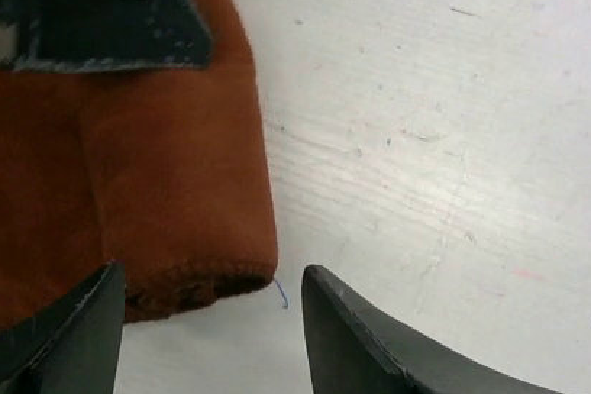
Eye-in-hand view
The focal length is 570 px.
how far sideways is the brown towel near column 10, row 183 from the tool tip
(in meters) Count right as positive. -0.084
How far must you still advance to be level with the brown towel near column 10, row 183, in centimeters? 7.7
